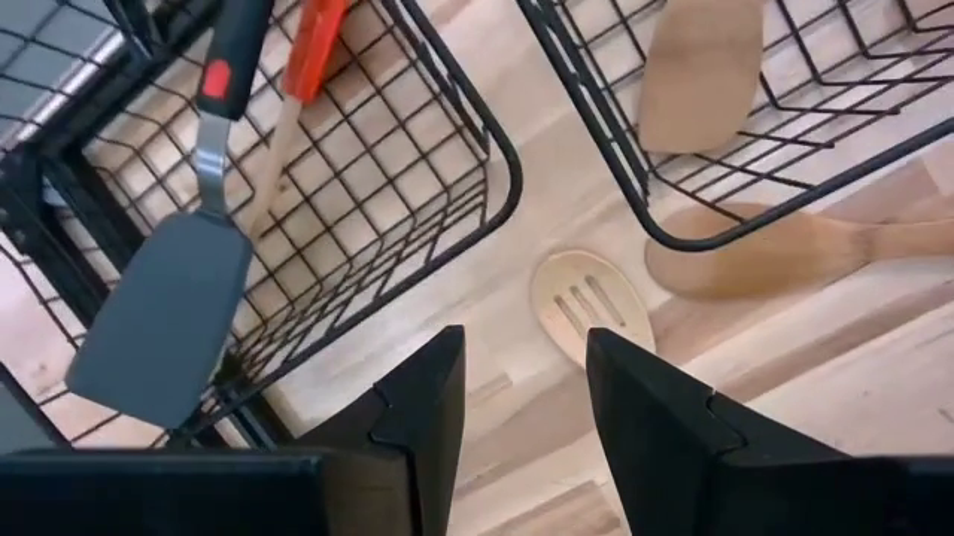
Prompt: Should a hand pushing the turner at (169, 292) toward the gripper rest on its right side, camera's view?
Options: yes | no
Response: no

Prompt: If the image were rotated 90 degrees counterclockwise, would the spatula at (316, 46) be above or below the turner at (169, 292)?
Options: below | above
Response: above

